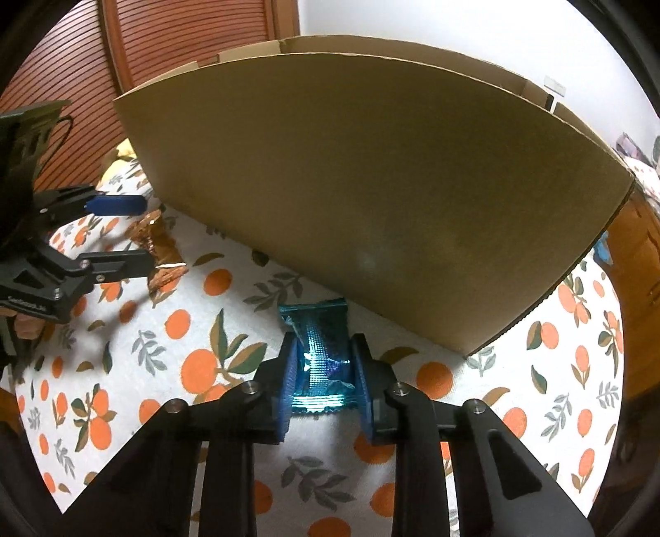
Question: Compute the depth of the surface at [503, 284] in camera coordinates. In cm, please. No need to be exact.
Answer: 7 centimetres or so.

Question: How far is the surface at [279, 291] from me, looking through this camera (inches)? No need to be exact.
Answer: 6 inches.

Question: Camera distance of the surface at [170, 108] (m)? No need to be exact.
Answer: Estimated at 0.09 metres.

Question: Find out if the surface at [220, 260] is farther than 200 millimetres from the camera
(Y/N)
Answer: N.

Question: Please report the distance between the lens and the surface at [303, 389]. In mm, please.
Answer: Approximately 107 millimetres.

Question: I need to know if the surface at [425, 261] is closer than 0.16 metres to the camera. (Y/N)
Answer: Y.

